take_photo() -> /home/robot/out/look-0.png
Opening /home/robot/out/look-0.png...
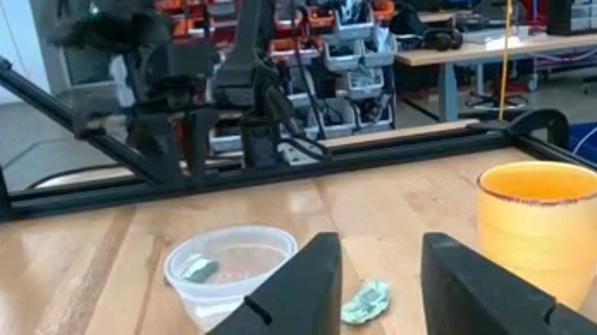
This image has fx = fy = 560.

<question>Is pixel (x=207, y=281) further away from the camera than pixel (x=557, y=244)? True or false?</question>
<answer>True.</answer>
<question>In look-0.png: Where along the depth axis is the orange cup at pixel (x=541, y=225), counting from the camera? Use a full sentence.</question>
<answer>The estimated depth of the orange cup at pixel (x=541, y=225) from the camera is 14.2 inches.</answer>
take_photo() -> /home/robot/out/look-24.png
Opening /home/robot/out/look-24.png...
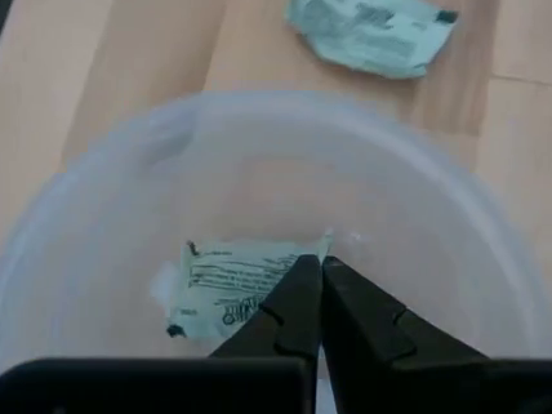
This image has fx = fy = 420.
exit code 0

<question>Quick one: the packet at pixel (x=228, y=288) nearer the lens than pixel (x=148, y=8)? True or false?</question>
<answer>True.</answer>
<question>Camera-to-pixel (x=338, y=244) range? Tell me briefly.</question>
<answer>The picture puts pixel (x=338, y=244) at a depth of 5.2 inches.</answer>
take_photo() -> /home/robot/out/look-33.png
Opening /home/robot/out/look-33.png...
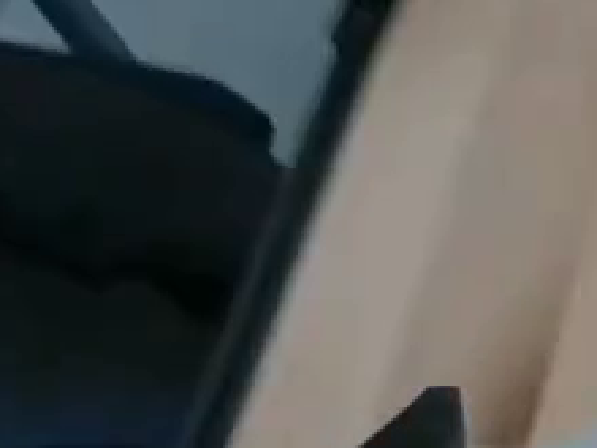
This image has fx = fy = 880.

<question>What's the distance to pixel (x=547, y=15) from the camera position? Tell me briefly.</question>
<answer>Looking through the camera, pixel (x=547, y=15) is about 11.1 inches away.</answer>
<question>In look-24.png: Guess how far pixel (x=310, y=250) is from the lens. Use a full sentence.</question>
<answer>The estimated depth of pixel (x=310, y=250) from the camera is 5.0 inches.</answer>
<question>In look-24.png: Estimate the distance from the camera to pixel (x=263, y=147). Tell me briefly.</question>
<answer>The camera is separated from pixel (x=263, y=147) by 5.5 inches.</answer>
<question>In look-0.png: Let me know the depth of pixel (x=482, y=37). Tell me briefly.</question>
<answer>Looking through the camera, pixel (x=482, y=37) is about 107.4 inches away.</answer>
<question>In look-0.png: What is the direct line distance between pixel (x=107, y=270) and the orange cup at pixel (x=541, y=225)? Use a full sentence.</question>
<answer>A string stretched from pixel (x=107, y=270) to the orange cup at pixel (x=541, y=225) would measure 16.4 inches.</answer>
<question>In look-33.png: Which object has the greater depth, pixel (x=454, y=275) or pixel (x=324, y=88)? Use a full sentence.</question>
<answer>Of pixel (x=454, y=275) and pixel (x=324, y=88), the one sitting further away is pixel (x=324, y=88).</answer>
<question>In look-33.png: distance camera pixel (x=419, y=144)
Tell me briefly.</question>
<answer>From the lens, pixel (x=419, y=144) is about 11.2 inches away.</answer>
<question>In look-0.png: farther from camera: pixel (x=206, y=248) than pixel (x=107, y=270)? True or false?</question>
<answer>False.</answer>
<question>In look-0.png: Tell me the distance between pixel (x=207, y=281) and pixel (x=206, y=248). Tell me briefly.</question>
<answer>Going straight from pixel (x=207, y=281) to pixel (x=206, y=248) covers 1.3 inches.</answer>
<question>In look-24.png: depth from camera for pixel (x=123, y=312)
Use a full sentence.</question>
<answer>Seen from the camera, pixel (x=123, y=312) lies at a depth of 5.4 inches.</answer>
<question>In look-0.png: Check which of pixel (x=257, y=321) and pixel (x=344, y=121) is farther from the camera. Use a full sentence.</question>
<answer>Of pixel (x=257, y=321) and pixel (x=344, y=121), the one farther from the camera is pixel (x=344, y=121).</answer>
